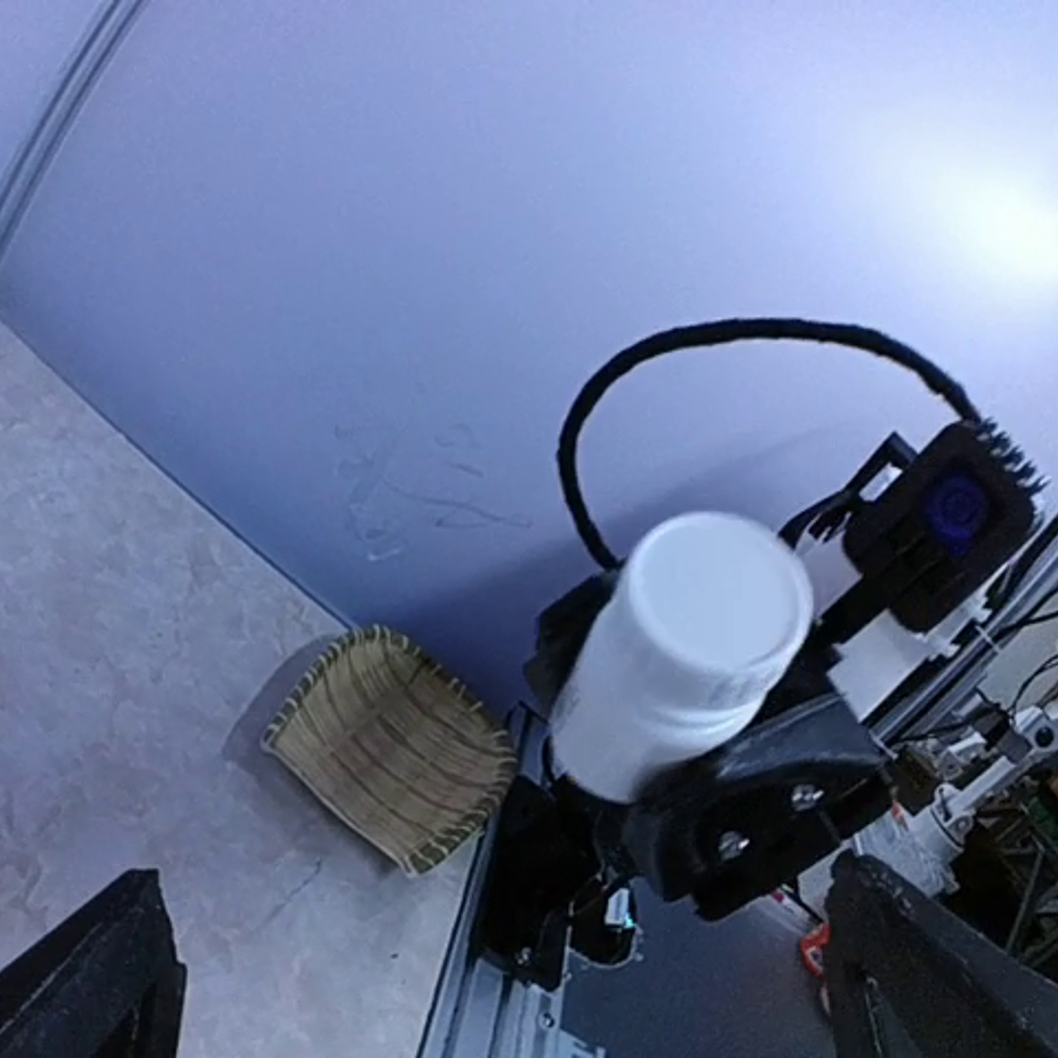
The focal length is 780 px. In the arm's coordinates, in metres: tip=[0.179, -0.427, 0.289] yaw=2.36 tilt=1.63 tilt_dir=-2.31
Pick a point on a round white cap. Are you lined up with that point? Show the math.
Round white cap: at (719, 596)
Spot straight below the gripper: below the picture
Error right in the picture ≈ 0.007 m
Error up in the picture ≈ 0.031 m
Picture right, in the arm's axes = (cos(yaw), sin(yaw)) = (cos(2.36), sin(2.36)) = (-0.710, 0.704)
Picture up, in the arm's axes = (-sin(yaw), cos(yaw)) = (-0.704, -0.710)
Move = error right × picture right + error up × picture up = 0.007 × (-0.710, 0.704) + 0.031 × (-0.704, -0.710) = (-0.027, -0.017) m
New position = tip + move = (0.179, -0.427) + (-0.027, -0.017) = (0.152, -0.444) m
Length of the move = √((-0.027)² + (-0.017)²) = 0.032 m
Lined up (within 0.02 m)? 0.032 ≥ 0.02, so no
